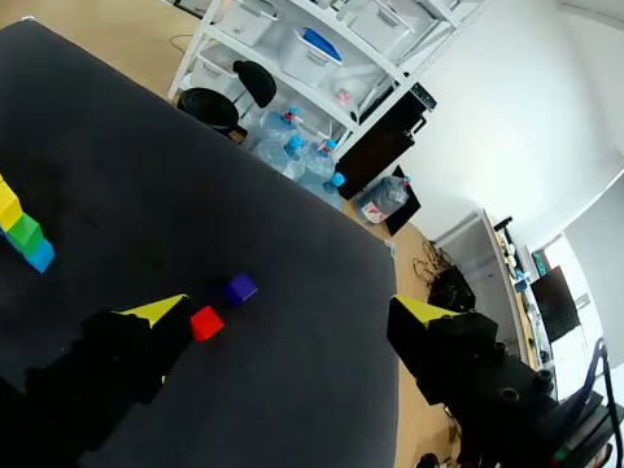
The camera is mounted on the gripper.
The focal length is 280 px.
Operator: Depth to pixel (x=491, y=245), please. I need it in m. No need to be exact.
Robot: about 2.60 meters
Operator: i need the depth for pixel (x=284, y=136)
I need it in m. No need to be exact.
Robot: about 1.32 meters
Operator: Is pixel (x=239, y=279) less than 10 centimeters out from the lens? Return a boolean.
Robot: false
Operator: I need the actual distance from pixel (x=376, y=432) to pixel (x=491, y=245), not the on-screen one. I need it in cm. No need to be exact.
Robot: about 293 centimeters
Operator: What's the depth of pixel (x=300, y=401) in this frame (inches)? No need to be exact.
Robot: about 13 inches
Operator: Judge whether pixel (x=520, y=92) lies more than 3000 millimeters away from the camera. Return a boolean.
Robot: false
